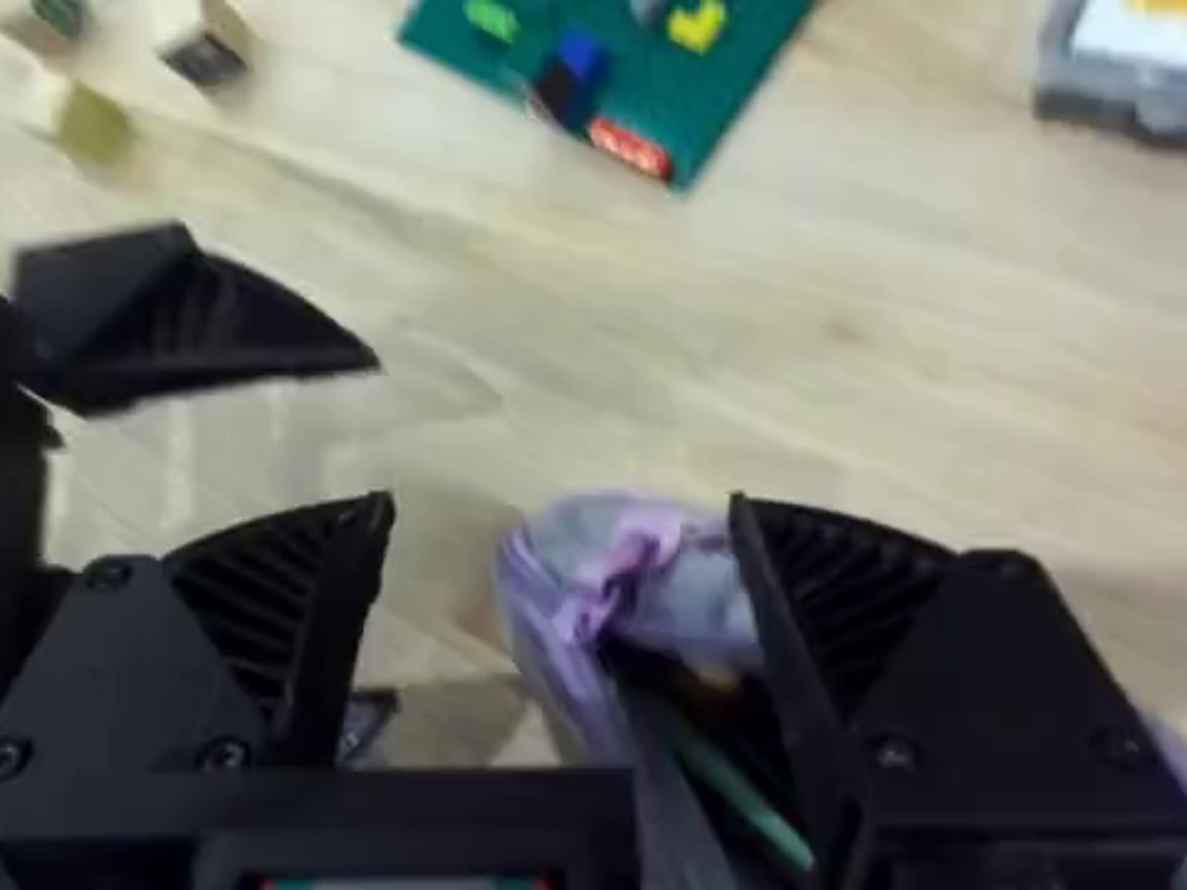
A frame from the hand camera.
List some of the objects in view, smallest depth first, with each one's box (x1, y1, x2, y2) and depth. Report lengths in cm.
1. green lego baseplate: [401, 0, 811, 188]; 33.2 cm
2. blue lego brick: [556, 27, 608, 89]; 34.1 cm
3. wooden block: [22, 69, 131, 166]; 44.8 cm

